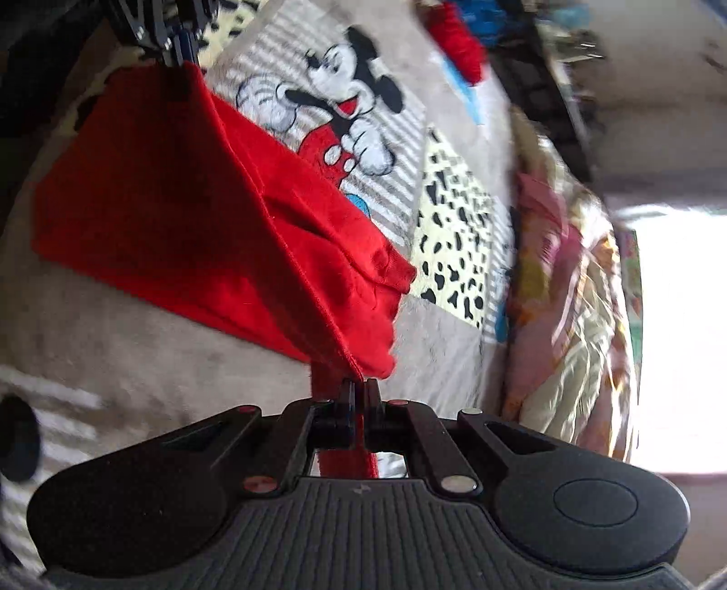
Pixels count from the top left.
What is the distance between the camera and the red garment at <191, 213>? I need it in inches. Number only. 8.8
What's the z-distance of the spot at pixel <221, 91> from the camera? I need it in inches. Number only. 9.7
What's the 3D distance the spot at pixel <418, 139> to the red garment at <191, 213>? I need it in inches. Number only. 14.8
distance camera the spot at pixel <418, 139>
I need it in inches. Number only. 18.4
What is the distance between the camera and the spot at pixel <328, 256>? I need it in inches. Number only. 12.1
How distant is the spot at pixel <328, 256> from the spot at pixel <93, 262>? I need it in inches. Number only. 8.0
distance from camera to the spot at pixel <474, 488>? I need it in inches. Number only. 2.2
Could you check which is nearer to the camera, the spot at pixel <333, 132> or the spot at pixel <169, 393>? spot at pixel <169, 393>
